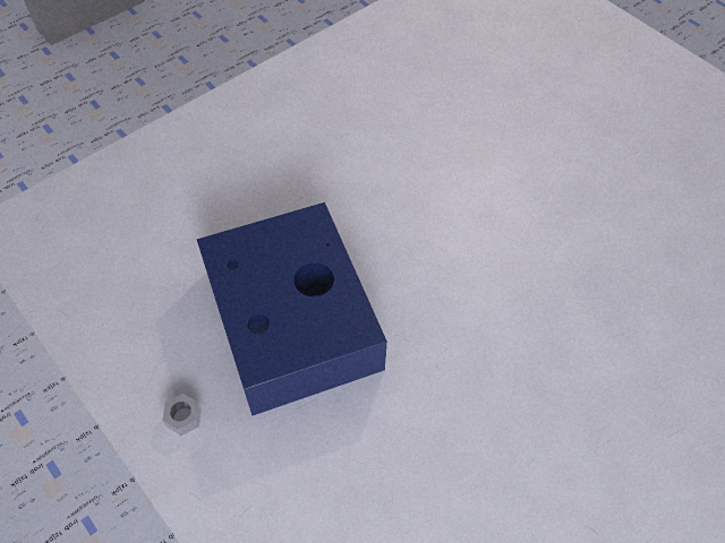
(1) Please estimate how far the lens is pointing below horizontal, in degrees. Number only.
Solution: 57
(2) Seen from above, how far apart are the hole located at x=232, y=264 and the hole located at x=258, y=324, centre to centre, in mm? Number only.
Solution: 90
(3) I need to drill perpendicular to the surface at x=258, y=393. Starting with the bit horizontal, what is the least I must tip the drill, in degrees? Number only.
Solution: 0
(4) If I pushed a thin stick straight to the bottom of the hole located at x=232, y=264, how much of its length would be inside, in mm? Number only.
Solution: 5
